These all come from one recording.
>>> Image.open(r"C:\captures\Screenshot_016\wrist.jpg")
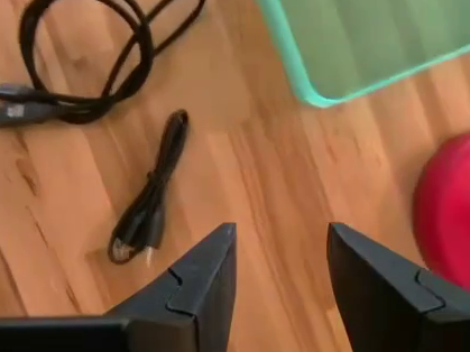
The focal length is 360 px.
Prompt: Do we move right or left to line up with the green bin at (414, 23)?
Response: right

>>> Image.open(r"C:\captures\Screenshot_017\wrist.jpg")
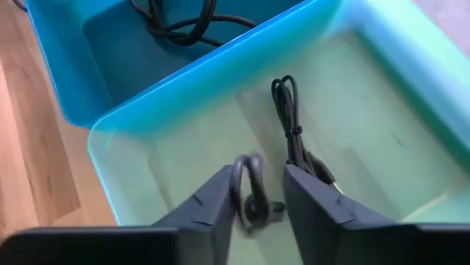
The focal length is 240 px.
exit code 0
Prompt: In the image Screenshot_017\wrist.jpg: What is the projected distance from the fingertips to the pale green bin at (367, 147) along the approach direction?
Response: about 4 in

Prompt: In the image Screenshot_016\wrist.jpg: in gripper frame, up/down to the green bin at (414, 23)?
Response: 3 in up

